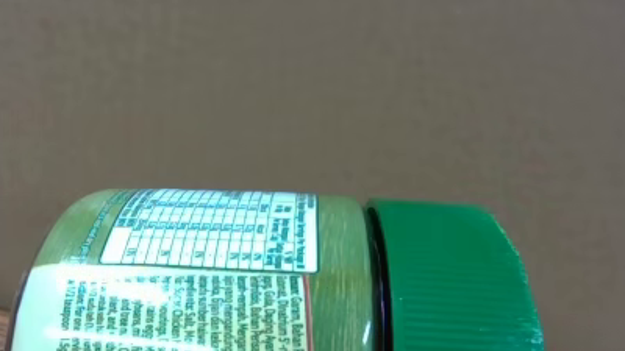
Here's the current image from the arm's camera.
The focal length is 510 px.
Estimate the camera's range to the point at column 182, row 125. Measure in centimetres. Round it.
That's 21 cm.
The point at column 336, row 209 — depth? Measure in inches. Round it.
About 4 in.
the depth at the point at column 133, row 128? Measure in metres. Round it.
The point at column 133, row 128 sits about 0.21 m away.
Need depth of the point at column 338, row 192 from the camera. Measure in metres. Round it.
Around 0.22 m.
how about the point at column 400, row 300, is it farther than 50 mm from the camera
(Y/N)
Y
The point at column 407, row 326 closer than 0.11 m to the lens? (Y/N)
Y
